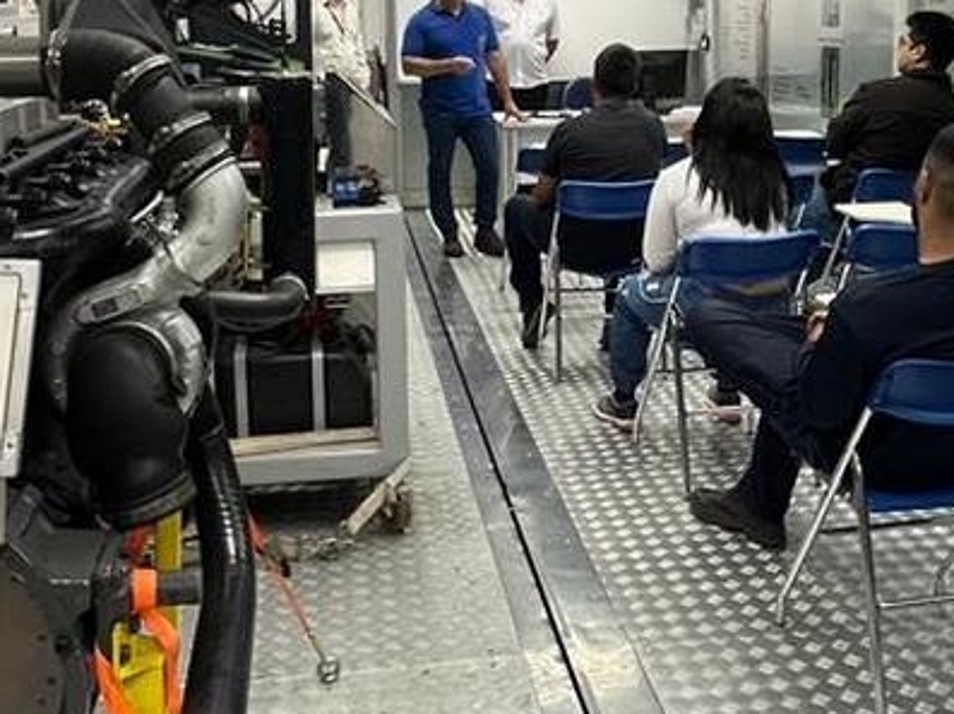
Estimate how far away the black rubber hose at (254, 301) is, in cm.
214.6
